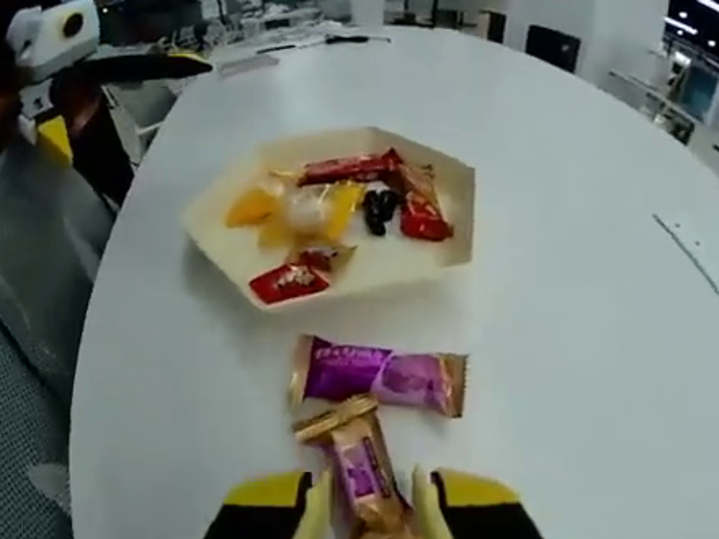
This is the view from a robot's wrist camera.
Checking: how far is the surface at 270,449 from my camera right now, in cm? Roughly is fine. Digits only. 14
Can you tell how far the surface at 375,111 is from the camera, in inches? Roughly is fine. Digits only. 17
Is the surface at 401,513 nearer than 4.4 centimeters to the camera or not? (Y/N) N
